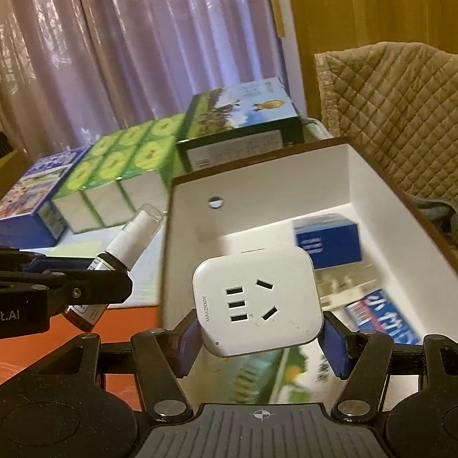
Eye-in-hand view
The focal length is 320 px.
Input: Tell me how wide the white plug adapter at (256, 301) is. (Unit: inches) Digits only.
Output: 1.9
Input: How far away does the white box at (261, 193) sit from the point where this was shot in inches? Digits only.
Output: 17.0
